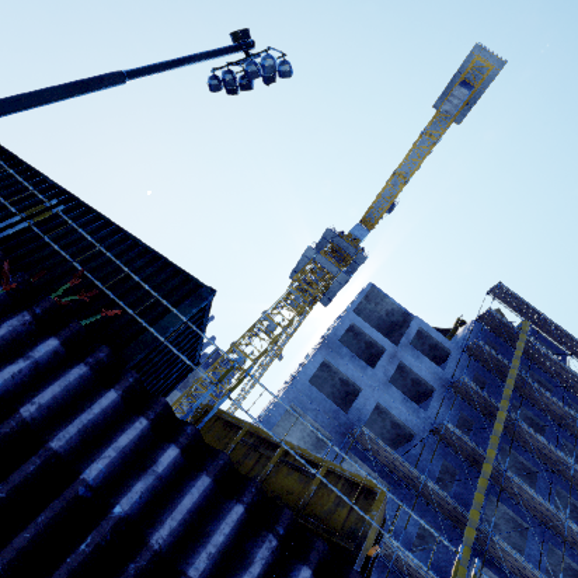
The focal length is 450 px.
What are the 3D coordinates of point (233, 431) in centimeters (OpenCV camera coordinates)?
(-102, 258, 807)

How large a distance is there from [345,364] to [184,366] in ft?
64.7

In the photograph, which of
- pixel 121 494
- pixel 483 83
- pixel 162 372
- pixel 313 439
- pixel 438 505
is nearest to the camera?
pixel 121 494

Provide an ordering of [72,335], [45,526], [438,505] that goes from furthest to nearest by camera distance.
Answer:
[438,505] > [72,335] > [45,526]

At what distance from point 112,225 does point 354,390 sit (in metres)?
22.5

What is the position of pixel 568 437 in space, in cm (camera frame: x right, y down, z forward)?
(1915, 1020, 3165)

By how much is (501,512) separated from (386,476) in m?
8.64

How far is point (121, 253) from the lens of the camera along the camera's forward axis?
8.21m

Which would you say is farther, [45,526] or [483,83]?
[483,83]

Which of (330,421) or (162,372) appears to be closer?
(162,372)

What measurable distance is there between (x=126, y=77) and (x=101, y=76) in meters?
0.71

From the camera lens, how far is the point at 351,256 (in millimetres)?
51674

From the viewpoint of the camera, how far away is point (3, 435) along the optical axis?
4.62 m

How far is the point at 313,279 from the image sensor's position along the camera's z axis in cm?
4750

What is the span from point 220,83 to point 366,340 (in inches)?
814

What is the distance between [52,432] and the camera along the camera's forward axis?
488 cm

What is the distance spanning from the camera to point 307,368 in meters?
26.5

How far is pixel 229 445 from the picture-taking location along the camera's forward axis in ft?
25.4

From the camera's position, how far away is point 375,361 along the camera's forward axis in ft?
104

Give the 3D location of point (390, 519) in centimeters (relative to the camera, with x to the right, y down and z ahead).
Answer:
(508, 1167, 2285)

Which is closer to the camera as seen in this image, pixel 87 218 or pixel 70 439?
pixel 70 439

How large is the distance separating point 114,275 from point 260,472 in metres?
4.20

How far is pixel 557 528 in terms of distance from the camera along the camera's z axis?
25.7 m
